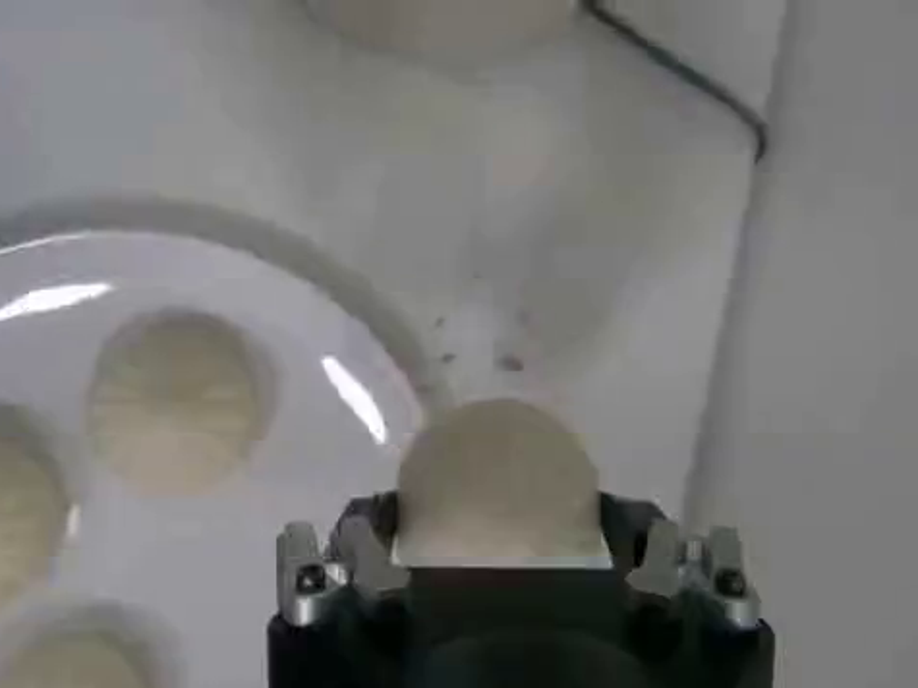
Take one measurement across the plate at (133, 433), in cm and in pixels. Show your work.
Physical span ≈ 19.9 cm
Edge pixels: (133, 232), (133, 632)
Span in pixels = 632 - 232 = 400 px
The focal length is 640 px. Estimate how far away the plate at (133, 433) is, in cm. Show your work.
Distance from the camera = focal length · physical span / span in pixels = 640 · 19.9 / 400 = 31.8 cm
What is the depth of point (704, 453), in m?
0.44
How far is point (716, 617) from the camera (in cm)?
12.8
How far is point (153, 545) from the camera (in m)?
0.32
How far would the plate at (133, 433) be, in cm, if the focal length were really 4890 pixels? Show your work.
Distance from the camera = focal length · physical span / span in pixels = 4890 · 19.9 / 400 = 243.3 cm
